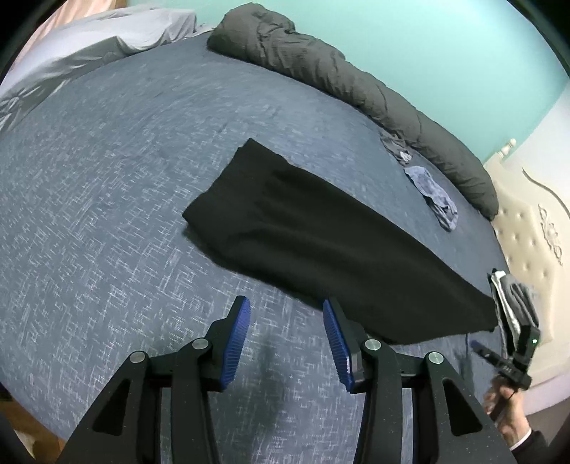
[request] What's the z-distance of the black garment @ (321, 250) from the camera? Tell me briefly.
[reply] About 28.9cm from the camera.
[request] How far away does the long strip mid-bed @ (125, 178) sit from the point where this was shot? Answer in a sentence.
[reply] It's about 22.8cm away.
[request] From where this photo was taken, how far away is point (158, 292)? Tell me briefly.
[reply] Maybe 19.3cm.
